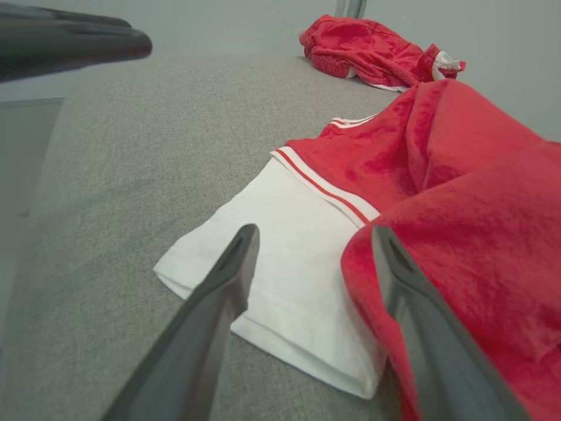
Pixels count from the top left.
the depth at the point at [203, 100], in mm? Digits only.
303
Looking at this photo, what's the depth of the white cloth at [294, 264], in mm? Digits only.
177
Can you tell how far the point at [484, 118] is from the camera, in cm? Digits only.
15.7
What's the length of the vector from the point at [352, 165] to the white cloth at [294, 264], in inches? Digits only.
3.9
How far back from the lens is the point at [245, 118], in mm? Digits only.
282
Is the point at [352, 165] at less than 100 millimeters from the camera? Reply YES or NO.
NO
